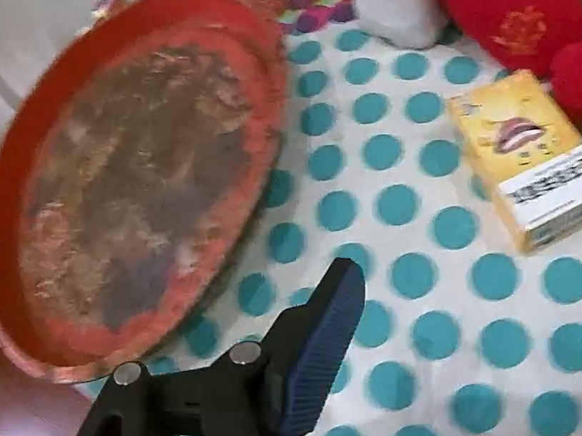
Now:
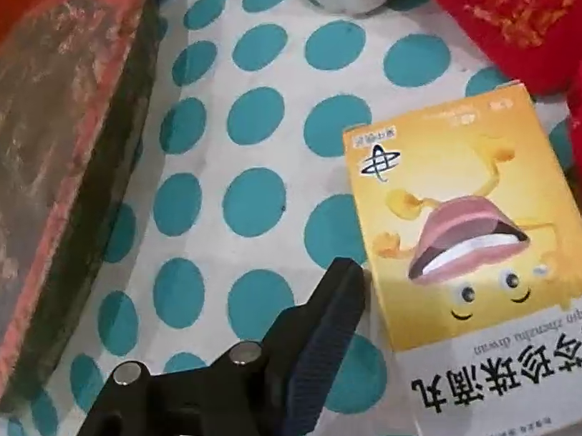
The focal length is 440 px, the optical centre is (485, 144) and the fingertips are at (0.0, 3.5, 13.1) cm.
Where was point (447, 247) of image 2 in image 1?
[511, 138]
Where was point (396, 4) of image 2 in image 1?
[442, 41]
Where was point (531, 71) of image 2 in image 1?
[527, 65]
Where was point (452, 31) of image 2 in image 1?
[477, 53]
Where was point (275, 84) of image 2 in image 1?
[379, 90]
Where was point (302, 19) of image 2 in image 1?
[384, 53]
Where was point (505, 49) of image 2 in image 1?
[512, 57]
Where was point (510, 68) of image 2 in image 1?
[515, 66]
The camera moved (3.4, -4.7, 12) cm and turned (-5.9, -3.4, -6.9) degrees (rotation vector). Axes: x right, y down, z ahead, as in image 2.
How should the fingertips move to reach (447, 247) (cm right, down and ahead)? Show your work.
Match in image 1: (511, 138)
Lens distortion: small
Corrected for the turn = (511, 138) rotated by (5.9, 3.4, 6.9) degrees = (541, 97)
Parallax in y = 97 - 247 = -150 px
Pixels from centre = 97 - 144 = -47 px
Depth = (focal length * move down - pixels from centre * move ahead) / parallax = (440 * (-4.7) - (-47) * 12) / (-150) = (-2068 - (-564)) / (-150) = -1504 / (-150) = 10.0 cm
Right of the camera = (x - centre x) * depth / focal length = (447 - 485) * 10.0 / 440 = -0.9 cm
Down from the camera = (y - centre y) * depth / focal length = (247 - 144) * 10.0 / 440 = 2.3 cm
Offset = (right, down, depth) - fingertips = (-0.9, 2.3, 10.0) - (0.0, 3.5, 13.1) = (-0.9, -1.2, -3.1) cm
Is that point where the fingertips would close? maybe
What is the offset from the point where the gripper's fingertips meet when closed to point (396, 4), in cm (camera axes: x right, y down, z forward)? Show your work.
Match in image 1: (442, 41)
Lens distortion: small
Corrected for the turn = (442, 41) rotated by (5.9, 3.4, 6.9) degrees = (483, -11)
Parallax in x = 483 - 396 = 87 px
Pixels from centre = 483 - 485 = -2 px
Depth = (focal length * move right - pixels from centre * move ahead) / parallax = (440 * 3.4 - (-2) * 12) / 87 = (1496 - (-24)) / 87 = 1520 / 87 = 17.5 cm
Right of the camera: about -3.7 cm
Down from the camera: about -5.8 cm
Offset = (right, down, depth) - fingertips = (-3.7, -5.8, 17.5) - (0.0, 3.5, 13.1) = (-3.7, -9.3, 4.4) cm
Is that point where the fingertips would close? no
